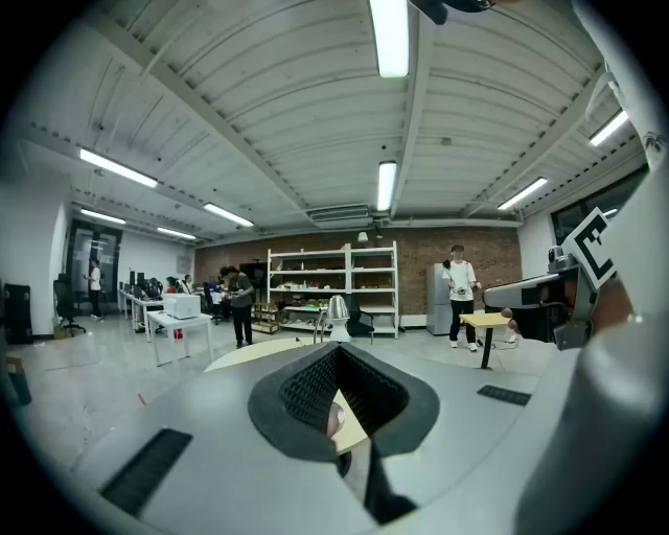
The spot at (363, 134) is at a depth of 58.3 inches.
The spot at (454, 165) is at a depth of 70.4 inches.
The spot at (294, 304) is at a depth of 137.6 inches.
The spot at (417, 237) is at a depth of 138.7 inches.
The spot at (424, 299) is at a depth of 131.6 inches.
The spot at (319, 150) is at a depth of 68.8 inches.
